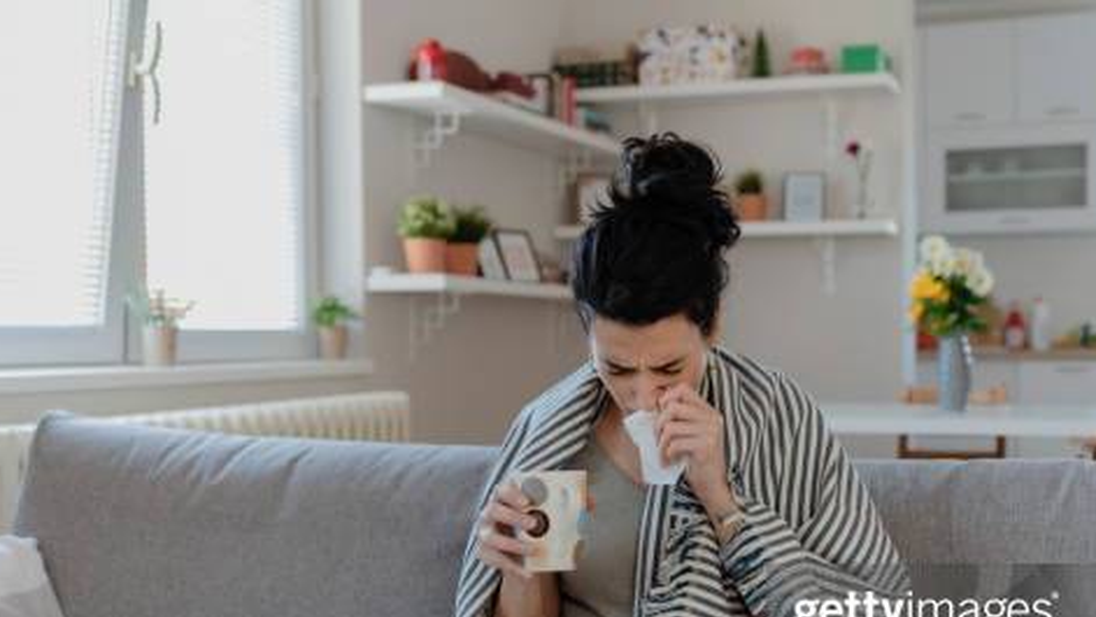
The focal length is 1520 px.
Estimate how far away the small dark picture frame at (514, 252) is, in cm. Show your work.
Edges: (509, 229), (526, 282)
Actual span: about 17.7 cm
Span in the image = sqrt((526 - 509)^2 + (282 - 229)^2) = 56 px
Depth = focal length * actual span / span in the image = 1520 * 17.7 / 56 = 480.4 cm
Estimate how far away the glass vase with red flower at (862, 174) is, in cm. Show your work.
Edges: (853, 138), (867, 217)
Actual span: about 27.5 cm
Span in the image = sqrt((867 - 853)^2 + (217 - 138)^2) = 80 px
Depth = focal length * actual span / span in the image = 1520 * 27.5 / 80 = 522.5 cm
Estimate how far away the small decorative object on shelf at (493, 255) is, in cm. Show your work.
Edges: (489, 234), (504, 280)
Actual span: about 14.5 cm
Span in the image = sqrt((504 - 489)^2 + (280 - 234)^2) = 48 px
Depth = focal length * actual span / span in the image = 1520 * 14.5 / 48 = 459.2 cm
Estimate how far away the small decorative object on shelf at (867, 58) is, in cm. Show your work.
Edges: (837, 60), (890, 58)
Actual span: about 17.5 cm
Span in the image = sqrt((890 - 837)^2 + (60 - 58)^2) = 53 px
Depth = focal length * actual span / span in the image = 1520 * 17.5 / 53 = 501.9 cm
